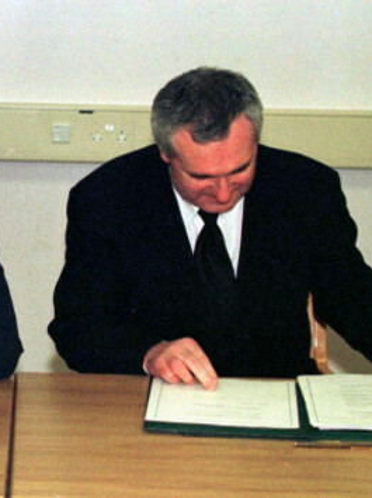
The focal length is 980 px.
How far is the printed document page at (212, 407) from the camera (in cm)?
208.2
